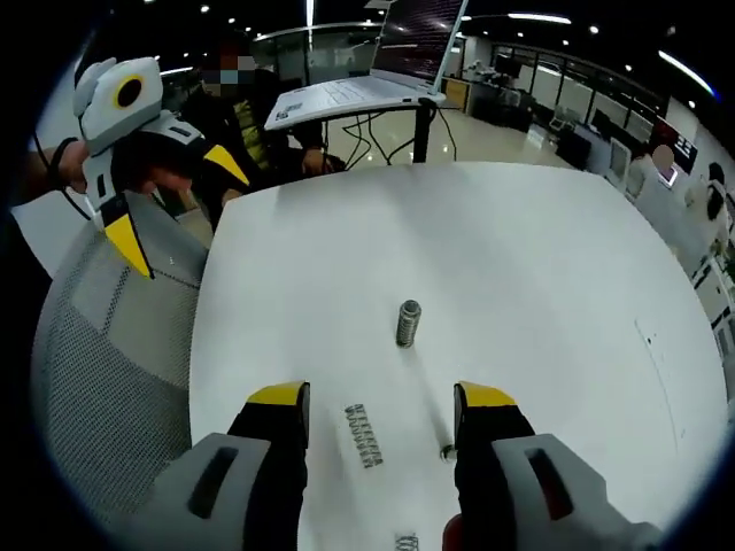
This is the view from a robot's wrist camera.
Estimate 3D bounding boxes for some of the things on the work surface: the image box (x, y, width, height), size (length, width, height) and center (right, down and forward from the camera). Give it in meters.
1. metal spring: [396, 300, 25, 48]; [0.014, 0.011, 0.058]; [0.031, 0.042, 0.188] m

